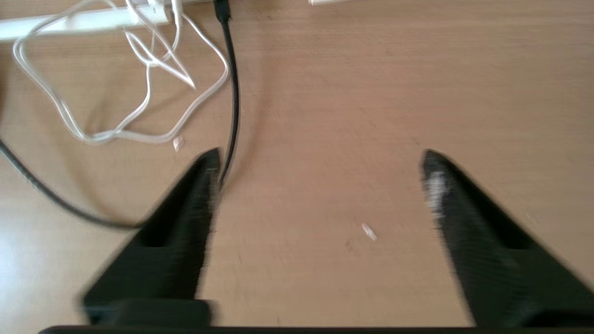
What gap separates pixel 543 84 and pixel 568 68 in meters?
0.030

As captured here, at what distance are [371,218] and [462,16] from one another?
0.206 m

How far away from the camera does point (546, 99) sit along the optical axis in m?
0.281

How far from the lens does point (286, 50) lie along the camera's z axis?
259 millimetres

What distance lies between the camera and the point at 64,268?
0.278 m

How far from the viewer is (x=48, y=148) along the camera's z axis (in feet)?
0.904

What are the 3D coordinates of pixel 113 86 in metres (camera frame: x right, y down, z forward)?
(-0.173, -0.079, 0.279)

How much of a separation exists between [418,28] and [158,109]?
249 millimetres

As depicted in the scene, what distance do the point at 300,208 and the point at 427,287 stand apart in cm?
13.8

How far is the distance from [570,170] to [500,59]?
0.410ft

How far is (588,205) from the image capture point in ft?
0.916

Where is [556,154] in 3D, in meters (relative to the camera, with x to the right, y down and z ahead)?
(0.245, -0.016, 0.281)

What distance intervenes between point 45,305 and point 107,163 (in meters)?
0.143

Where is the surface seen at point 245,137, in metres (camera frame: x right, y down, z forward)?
(-0.049, -0.031, 0.282)

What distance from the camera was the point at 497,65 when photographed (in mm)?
273

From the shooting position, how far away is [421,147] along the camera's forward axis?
28.0 cm

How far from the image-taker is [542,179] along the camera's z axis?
0.278 metres

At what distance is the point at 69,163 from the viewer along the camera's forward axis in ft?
0.914
